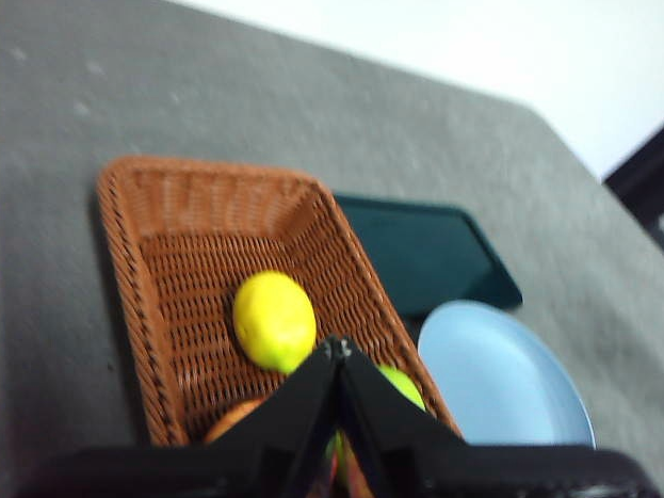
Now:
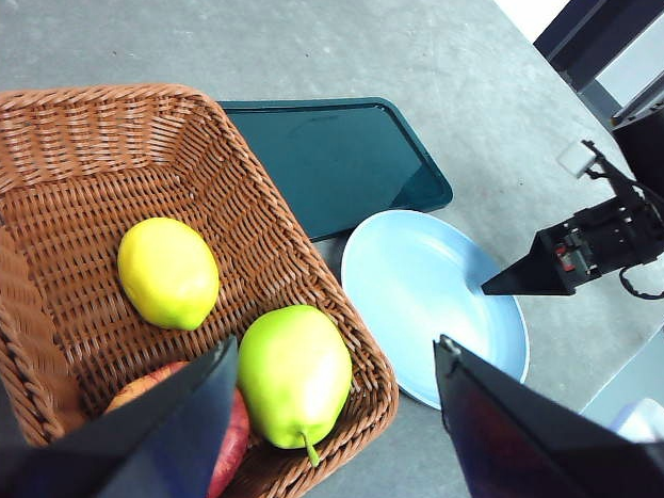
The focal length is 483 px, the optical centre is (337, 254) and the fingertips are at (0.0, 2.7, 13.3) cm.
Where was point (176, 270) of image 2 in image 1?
[285, 317]
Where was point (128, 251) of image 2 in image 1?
[247, 295]
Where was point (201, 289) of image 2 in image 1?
[302, 338]
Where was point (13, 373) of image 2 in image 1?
[149, 376]
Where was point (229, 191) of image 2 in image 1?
[328, 263]
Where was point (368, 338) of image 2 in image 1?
[444, 411]
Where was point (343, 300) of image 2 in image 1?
[423, 370]
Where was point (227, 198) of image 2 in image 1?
[325, 269]
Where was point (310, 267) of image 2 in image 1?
[394, 336]
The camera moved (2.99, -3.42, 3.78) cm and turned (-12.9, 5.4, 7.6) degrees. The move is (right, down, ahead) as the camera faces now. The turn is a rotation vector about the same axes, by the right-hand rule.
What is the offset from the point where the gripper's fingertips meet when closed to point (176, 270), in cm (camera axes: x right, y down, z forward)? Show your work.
Match in image 1: (285, 317)
Lens distortion: small
Corrected for the turn = (285, 317) rotated by (12.9, -5.4, -7.6) degrees = (240, 218)
Disparity in x = 240 - 176 = 64 px
Pixels from centre = 240 - 337 = -97 px
Depth = (focal length * move right - pixels from centre * move ahead) / disparity = (483 * 2.99 - (-97) * 3.78) / 64 = (1444.17 - (-366.66)) / 64 = 1810.83 / 64 = 28.3 cm
Right of the camera = (x - centre x) * depth / focal length = (176 - 337) * 28.3 / 483 = -9.4 cm
Down from the camera = (y - centre y) * depth / focal length = (270 - 254) * 28.3 / 483 = 0.9 cm
From the fingertips = (right, down, depth) - fingertips = (-9.4, 0.9, 28.3) - (0.0, 2.7, 13.3) = (-9.4, -1.8, 15.0) cm
Would the fingertips close on that exact spot? no
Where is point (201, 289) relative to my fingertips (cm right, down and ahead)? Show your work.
Match in image 1: (302, 338)
Lens distortion: small
Corrected for the turn = (302, 338) rotated by (12.9, -5.4, -7.6) degrees = (261, 236)
Disparity in x = 261 - 201 = 60 px
Pixels from centre = 261 - 337 = -76 px
Depth = (focal length * move right - pixels from centre * move ahead) / disparity = (483 * 2.99 - (-76) * 3.78) / 60 = (1444.17 - (-287.28)) / 60 = 1731.45 / 60 = 28.9 cm
Right of the camera = (x - centre x) * depth / focal length = (201 - 337) * 28.9 / 483 = -8.1 cm
Down from the camera = (y - centre y) * depth / focal length = (289 - 254) * 28.9 / 483 = 2.1 cm
From the fingertips = (right, down, depth) - fingertips = (-8.1, 2.1, 28.9) - (0.0, 2.7, 13.3) = (-8.1, -0.6, 15.6) cm
Would the fingertips close on that exact spot? no
